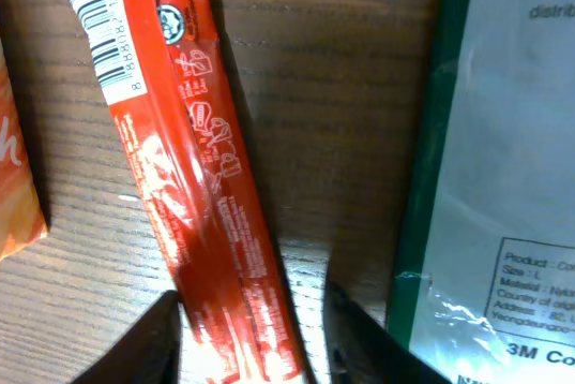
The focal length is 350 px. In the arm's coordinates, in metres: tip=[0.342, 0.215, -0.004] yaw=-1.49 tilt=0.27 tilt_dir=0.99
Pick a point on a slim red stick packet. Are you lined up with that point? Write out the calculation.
Slim red stick packet: at (154, 45)
Spot straight below the gripper: (242, 317)
Gap right in the image: about -0.019 m
Gap up in the image: about 0.068 m
Image right, in the arm's axes = (cos(yaw), sin(yaw)) = (cos(-1.49), sin(-1.49)) = (0.081, -0.997)
Image up, in the arm's axes = (-sin(yaw), cos(yaw)) = (0.997, 0.081)
Move = gap right * image right + gap up * image up = -0.019 * (0.081, -0.997) + 0.068 * (0.997, 0.081) = (0.066, 0.024) m
New position = tip + move = (0.342, 0.215) + (0.066, 0.024) = (0.408, 0.239) m
Distance to move = sqrt(0.066^2 + 0.024^2) = 0.070 m
Lined up (within 0.02 m)? 0.070 >= 0.02, so no
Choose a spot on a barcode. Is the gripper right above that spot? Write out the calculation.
Barcode: at (111, 63)
Spot straight below the gripper: (242, 317)
Gap right in the image: about -0.028 m
Gap up in the image: about 0.064 m
Image right, in the arm's axes = (cos(yaw), sin(yaw)) = (cos(-1.49), sin(-1.49)) = (0.081, -0.997)
Image up, in the arm's axes = (-sin(yaw), cos(yaw)) = (0.997, 0.081)
Move = gap right * image right + gap up * image up = -0.028 * (0.081, -0.997) + 0.064 * (0.997, 0.081) = (0.062, 0.033) m
New position = tip + move = (0.342, 0.215) + (0.062, 0.033) = (0.404, 0.248) m
Distance to move = sqrt(0.062^2 + 0.033^2) = 0.070 m
Lined up (within 0.02 m)? 0.070 >= 0.02, so no
